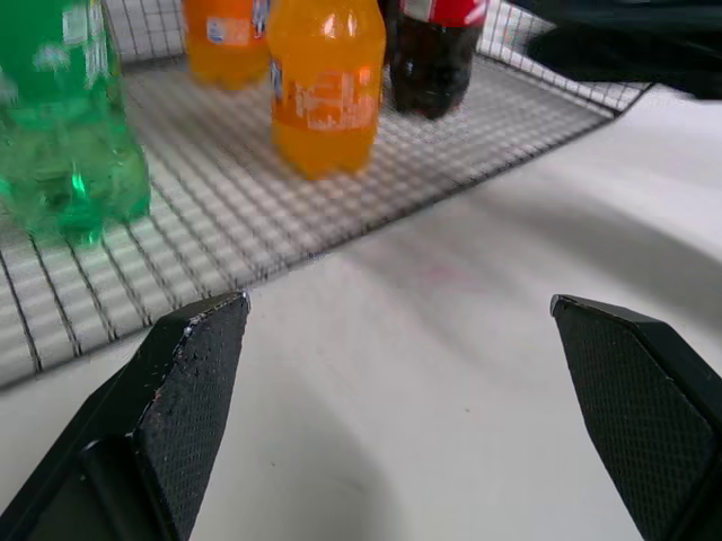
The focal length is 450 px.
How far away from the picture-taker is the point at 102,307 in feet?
0.573

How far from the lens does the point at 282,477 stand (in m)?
0.133

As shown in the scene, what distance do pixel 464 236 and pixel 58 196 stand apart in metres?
0.187

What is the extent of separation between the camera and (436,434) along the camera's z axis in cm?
14.9

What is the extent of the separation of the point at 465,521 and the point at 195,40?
324 mm

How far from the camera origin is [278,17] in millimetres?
215

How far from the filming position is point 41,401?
0.141 m

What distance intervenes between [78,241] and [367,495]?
0.551 feet

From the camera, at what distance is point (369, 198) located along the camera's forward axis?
0.247 metres

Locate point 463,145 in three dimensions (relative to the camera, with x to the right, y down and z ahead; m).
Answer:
(0.070, -0.086, 0.303)

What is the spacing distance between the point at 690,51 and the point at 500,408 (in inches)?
5.13

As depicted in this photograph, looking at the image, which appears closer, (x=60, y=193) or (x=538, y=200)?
(x=60, y=193)

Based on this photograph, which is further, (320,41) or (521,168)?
(521,168)

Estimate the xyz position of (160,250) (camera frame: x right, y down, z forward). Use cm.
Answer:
(-9.1, -1.0, 20.2)

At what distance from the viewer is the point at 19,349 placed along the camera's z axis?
0.155 m

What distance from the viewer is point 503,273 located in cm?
21.2

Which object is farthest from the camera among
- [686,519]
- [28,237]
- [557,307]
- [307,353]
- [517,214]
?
[517,214]

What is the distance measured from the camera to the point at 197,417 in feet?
0.239

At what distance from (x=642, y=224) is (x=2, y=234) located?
0.330m

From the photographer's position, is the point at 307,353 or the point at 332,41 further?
the point at 332,41

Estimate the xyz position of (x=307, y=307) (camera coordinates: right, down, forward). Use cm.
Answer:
(-2.2, 1.4, 18.4)

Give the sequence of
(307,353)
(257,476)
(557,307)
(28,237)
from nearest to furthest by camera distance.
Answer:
(557,307), (257,476), (307,353), (28,237)

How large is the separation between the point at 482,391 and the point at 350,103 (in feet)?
0.510
